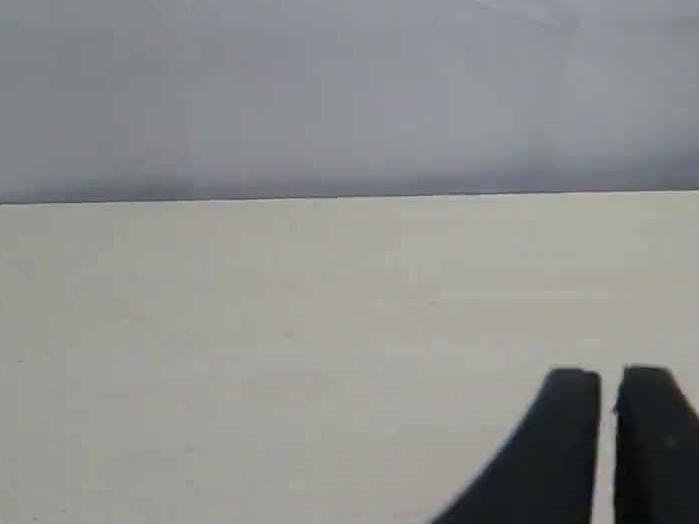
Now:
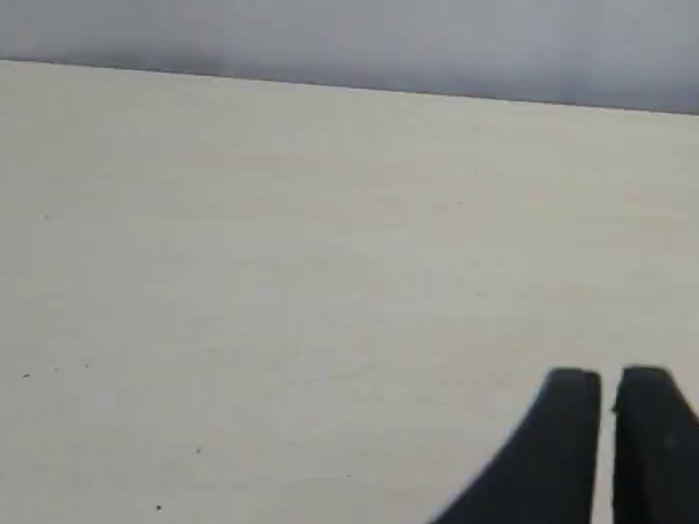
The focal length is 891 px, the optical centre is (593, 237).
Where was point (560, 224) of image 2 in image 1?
[536, 314]
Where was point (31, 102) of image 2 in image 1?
[2, 244]
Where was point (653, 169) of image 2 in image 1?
[623, 249]
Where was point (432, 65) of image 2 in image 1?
[398, 167]
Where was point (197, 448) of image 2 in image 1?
out of view
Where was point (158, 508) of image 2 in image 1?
out of view
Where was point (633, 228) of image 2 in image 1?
[608, 310]
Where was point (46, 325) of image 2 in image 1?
[27, 471]
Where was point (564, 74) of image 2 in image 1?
[529, 163]
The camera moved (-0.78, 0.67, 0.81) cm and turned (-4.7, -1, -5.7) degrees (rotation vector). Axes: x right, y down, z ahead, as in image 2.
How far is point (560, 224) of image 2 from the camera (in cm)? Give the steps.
In image 1: (536, 314)
Lens distortion: small
Without the rotation = (536, 314) rotated by (4.7, 1, 5.7) degrees = (548, 236)
Disparity in x = 548 - 560 = -12 px
Pixels from centre = 548 - 593 = -45 px
Depth = (focal length · move right - pixels from centre · move ahead) / disparity = (891 · (-0.78) - (-45) · 0.81) / (-12) = (-694.98 - (-36.45)) / (-12) = -658.53 / (-12) = 54.9 cm
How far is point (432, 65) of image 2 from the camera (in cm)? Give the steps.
In image 1: (398, 167)
Lens distortion: small
Without the rotation = (398, 167) rotated by (4.7, 1, 5.7) degrees = (424, 75)
Disparity in y = 75 - 65 = 10 px
Pixels from centre = 75 - 237 = -162 px
Depth = (focal length · move down - pixels from centre · move ahead) / disparity = (891 · 0.67 - (-162) · 0.81) / 10 = (596.97 - (-131.22)) / 10 = 728.19 / 10 = 72.8 cm
